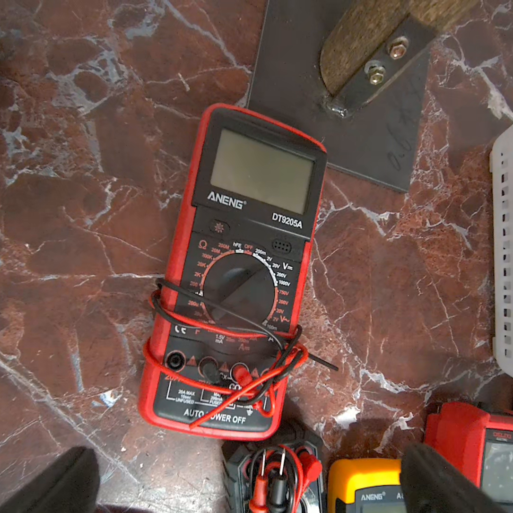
The longest side of the red-cased multimeter @ x=239, y=258 is approximately eighteen centimetres.
To grasp the red-cased multimeter @ x=239, y=258, the gripper must open about eight centimetres.
Relative to the camera, the red-cased multimeter @ x=239, y=258 sits at a depth of nineteen centimetres.
